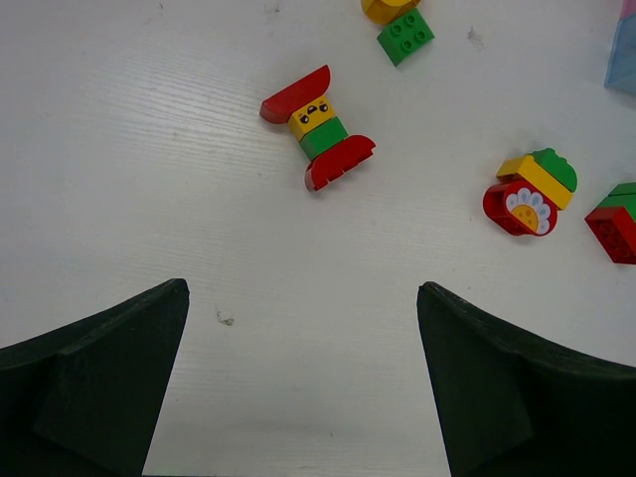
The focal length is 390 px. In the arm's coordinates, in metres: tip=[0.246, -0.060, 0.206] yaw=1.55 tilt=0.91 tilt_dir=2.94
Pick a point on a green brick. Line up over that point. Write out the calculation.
Green brick: at (402, 37)
Going straight down, the gripper lands at: (256, 265)
Gap right in the image ≈ 0.124 m
Gap up in the image ≈ 0.202 m
Image right, in the arm's axes = (cos(yaw), sin(yaw)) = (cos(1.55), sin(1.55)) = (0.021, 1.000)
Image up, in the arm's axes = (-sin(yaw), cos(yaw)) = (-1.000, 0.021)
Move = gap right × image right + gap up × image up = 0.124 × (0.021, 1.000) + 0.202 × (-1.000, 0.021) = (-0.199, 0.128) m
Goal = tip + move = (0.246, -0.060) + (-0.199, 0.128) = (0.047, 0.068) m
Length of the move = √((-0.199)² + 0.128²) = 0.237 m
Lined up before the move (within 0.02 m)? 0.237 ≥ 0.02, so no
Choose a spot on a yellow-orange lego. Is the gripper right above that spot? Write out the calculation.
Yellow-orange lego: at (319, 111)
Going straight down, the gripper lands at: (256, 265)
Gap right in the image ≈ 0.046 m
Gap up in the image ≈ 0.126 m
Image right, in the arm's axes = (cos(yaw), sin(yaw)) = (cos(1.55), sin(1.55)) = (0.021, 1.000)
Image up, in the arm's axes = (-sin(yaw), cos(yaw)) = (-1.000, 0.021)
Move = gap right × image right + gap up × image up = 0.046 × (0.021, 1.000) + 0.126 × (-1.000, 0.021) = (-0.125, 0.049) m
Goal = tip + move = (0.246, -0.060) + (-0.125, 0.049) = (0.121, -0.011) m
Length of the move = √((-0.125)² + 0.049²) = 0.134 m
Lined up (within 0.02 m)? 0.134 ≥ 0.02, so no
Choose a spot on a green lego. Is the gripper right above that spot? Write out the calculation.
Green lego: at (547, 158)
Going straight down, the gripper lands at: (256, 265)
Gap right in the image ≈ 0.265 m
Gap up in the image ≈ 0.102 m
Image right, in the arm's axes = (cos(yaw), sin(yaw)) = (cos(1.55), sin(1.55)) = (0.021, 1.000)
Image up, in the arm's axes = (-sin(yaw), cos(yaw)) = (-1.000, 0.021)
Move = gap right × image right + gap up × image up = 0.265 × (0.021, 1.000) + 0.102 × (-1.000, 0.021) = (-0.096, 0.267) m
Goal = tip + move = (0.246, -0.060) + (-0.096, 0.267) = (0.150, 0.207) m
Length of the move = √((-0.096)² + 0.267²) = 0.284 m
Lined up (within 0.02 m)? 0.284 ≥ 0.02, so no
